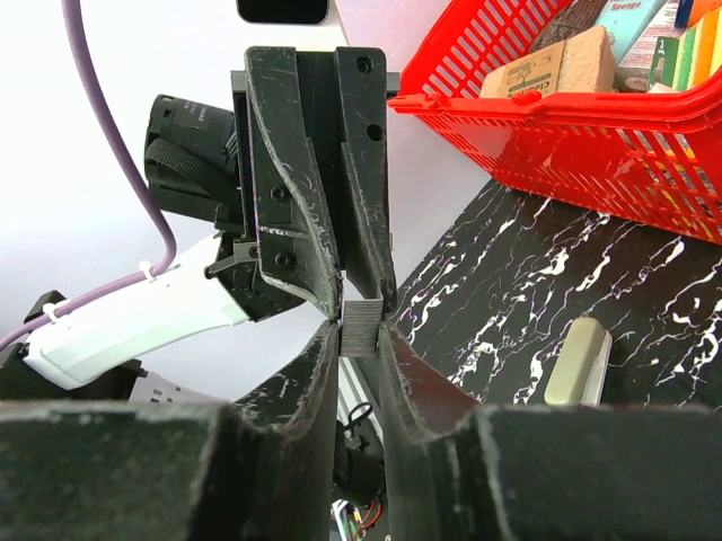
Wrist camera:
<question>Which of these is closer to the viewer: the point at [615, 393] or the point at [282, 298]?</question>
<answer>the point at [282, 298]</answer>
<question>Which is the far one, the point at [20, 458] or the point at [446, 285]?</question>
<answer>the point at [446, 285]</answer>
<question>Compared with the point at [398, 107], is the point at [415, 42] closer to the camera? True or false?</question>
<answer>false</answer>
